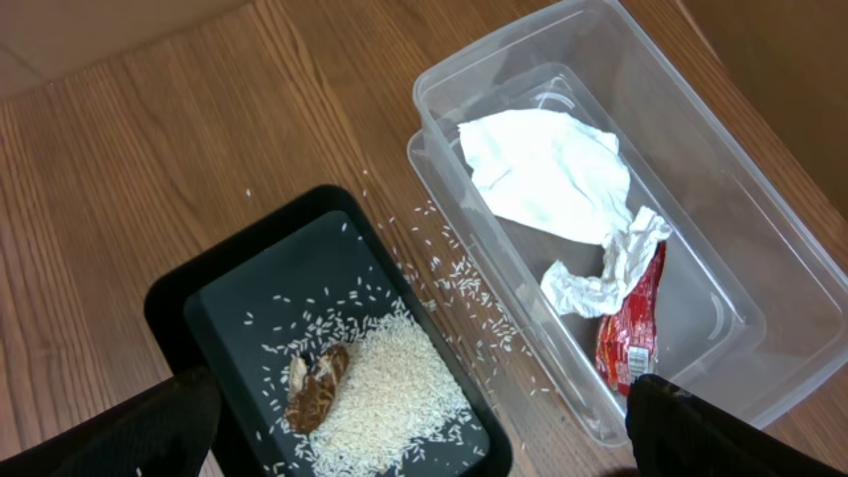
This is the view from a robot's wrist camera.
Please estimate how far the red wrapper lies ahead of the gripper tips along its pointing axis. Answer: 21.0 cm
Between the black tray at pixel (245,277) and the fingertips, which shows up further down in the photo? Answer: the fingertips
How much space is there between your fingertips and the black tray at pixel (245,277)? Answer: 32.5 cm
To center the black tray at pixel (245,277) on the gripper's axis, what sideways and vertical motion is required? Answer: left 15.9 cm, down 12.4 cm
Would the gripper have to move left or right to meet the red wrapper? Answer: right
